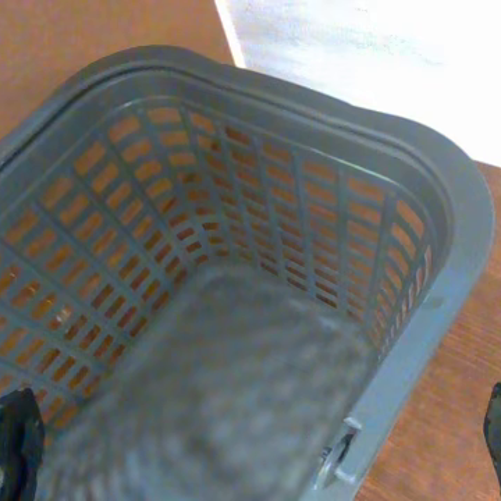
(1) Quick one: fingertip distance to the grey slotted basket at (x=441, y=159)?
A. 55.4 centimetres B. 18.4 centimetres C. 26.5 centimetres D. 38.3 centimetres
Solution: B. 18.4 centimetres
